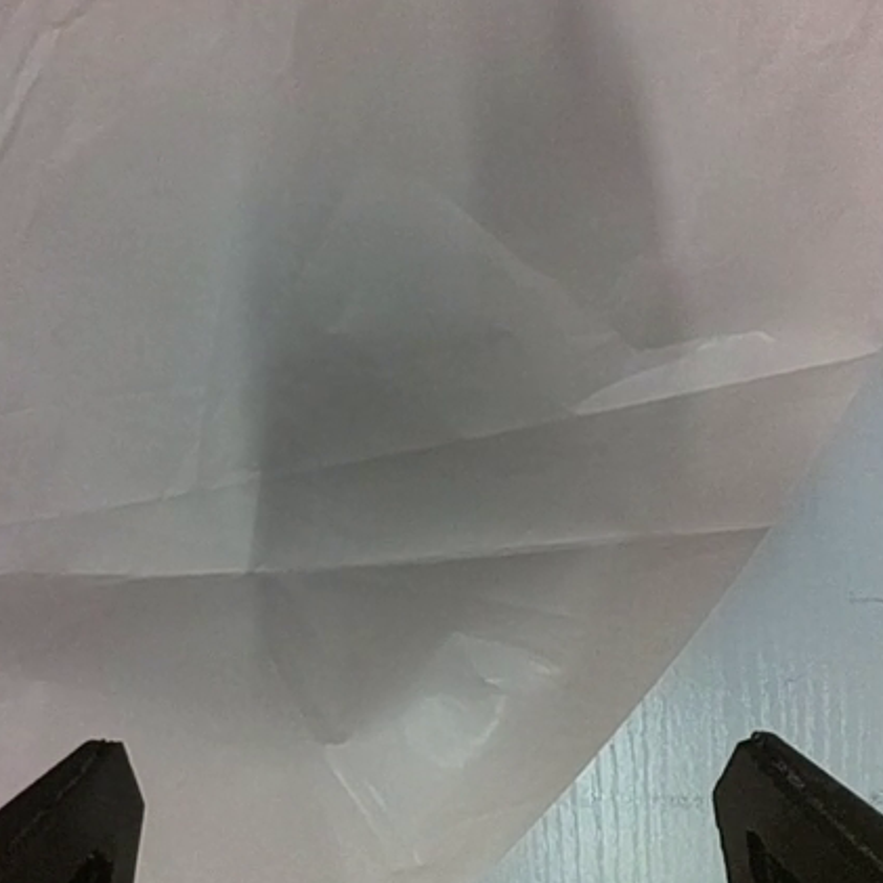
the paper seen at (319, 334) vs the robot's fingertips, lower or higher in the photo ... higher
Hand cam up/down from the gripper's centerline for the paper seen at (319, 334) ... up
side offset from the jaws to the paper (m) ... left by 0.03
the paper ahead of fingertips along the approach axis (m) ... 0.12
